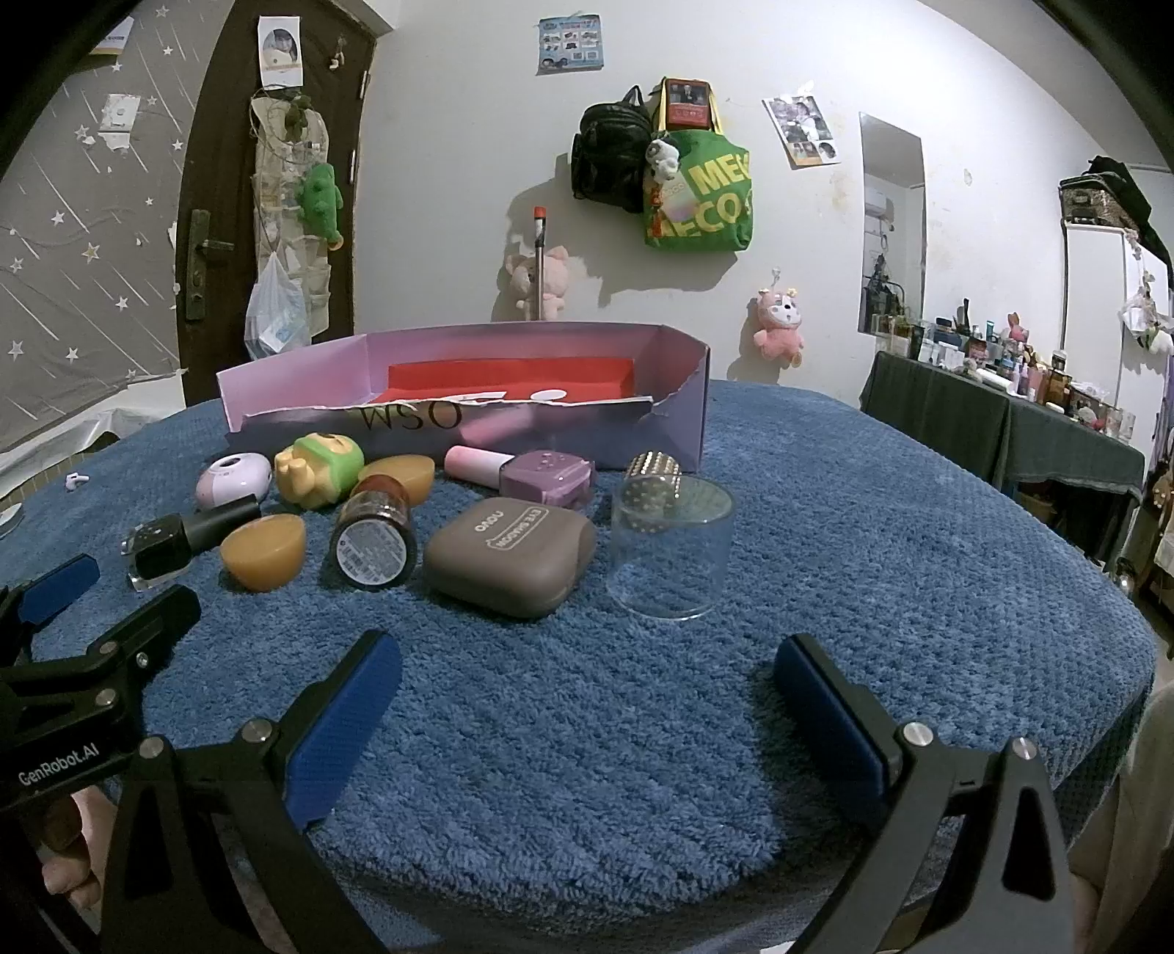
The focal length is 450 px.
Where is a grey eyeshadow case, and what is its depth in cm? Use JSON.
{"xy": [515, 558], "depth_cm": 12.8}
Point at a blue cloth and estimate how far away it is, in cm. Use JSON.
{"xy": [593, 776], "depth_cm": 8.3}
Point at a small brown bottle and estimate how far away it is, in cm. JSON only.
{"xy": [373, 541], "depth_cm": 13.4}
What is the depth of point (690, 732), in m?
0.093
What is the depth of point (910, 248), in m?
1.098
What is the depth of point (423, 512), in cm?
19.2
